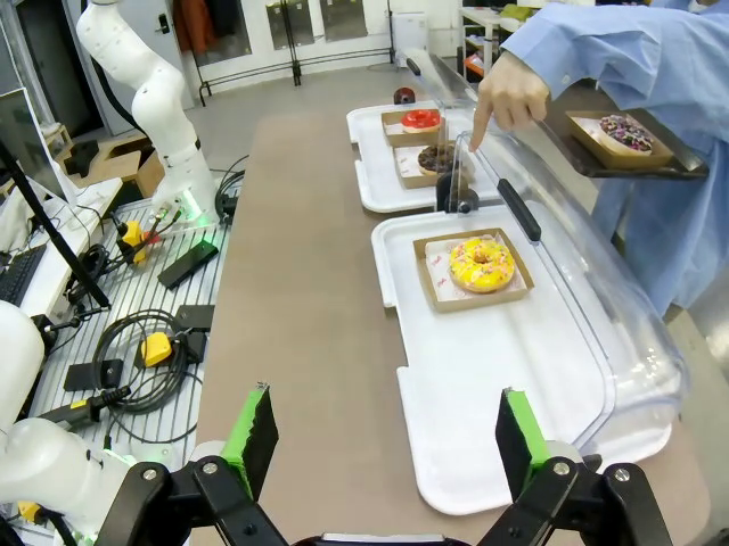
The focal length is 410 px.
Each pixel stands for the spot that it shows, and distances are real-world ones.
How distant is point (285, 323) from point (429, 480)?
30.0 cm

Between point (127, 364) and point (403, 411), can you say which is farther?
point (127, 364)

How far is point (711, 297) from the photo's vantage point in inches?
55.53

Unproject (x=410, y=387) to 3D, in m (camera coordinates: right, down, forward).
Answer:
(0.052, 0.119, 0.459)

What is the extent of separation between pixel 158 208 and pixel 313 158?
45.2 centimetres

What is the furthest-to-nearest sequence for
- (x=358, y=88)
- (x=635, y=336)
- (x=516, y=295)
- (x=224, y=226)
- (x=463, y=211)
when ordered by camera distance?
(x=358, y=88) > (x=224, y=226) > (x=463, y=211) > (x=516, y=295) > (x=635, y=336)

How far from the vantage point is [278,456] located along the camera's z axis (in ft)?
1.437

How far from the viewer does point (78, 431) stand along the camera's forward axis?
0.609 metres

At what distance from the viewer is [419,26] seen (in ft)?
11.848

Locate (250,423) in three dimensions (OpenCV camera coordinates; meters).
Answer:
(-0.035, 0.042, 0.116)

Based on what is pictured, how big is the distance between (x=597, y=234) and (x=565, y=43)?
0.663 ft

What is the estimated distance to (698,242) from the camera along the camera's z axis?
45.3 centimetres

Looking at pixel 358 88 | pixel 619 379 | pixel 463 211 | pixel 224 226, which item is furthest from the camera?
pixel 358 88

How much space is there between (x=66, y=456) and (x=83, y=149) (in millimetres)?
3198

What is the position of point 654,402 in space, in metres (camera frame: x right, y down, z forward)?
(0.235, 0.096, 0.265)

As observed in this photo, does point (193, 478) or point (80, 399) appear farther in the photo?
point (80, 399)

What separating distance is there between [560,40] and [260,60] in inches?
175.17

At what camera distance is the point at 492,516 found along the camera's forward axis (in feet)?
1.193

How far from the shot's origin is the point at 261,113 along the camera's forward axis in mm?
3416

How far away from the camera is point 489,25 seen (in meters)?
2.552

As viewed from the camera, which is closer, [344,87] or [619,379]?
[619,379]

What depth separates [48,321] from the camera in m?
0.752

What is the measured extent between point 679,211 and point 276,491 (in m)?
0.643
